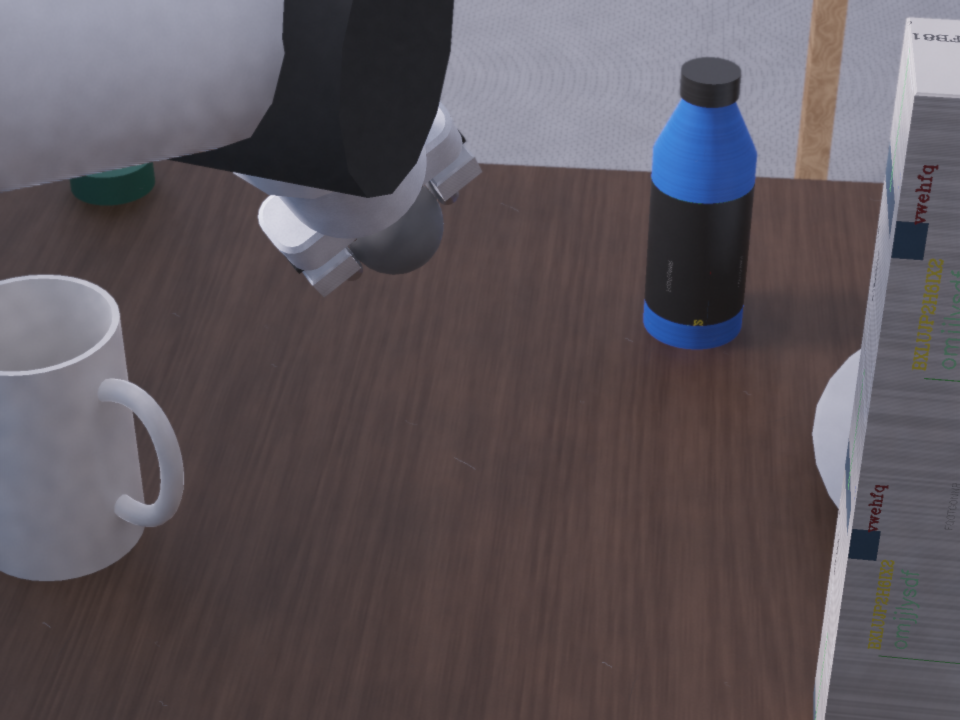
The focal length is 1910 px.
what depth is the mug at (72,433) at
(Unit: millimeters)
821 mm

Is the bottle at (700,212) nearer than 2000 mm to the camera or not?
Yep

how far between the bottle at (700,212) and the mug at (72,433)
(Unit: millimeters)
336 mm

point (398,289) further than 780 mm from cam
Yep

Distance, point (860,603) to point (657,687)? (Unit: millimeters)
135 mm

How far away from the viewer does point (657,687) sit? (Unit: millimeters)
807 mm

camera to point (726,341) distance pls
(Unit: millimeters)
1014 mm

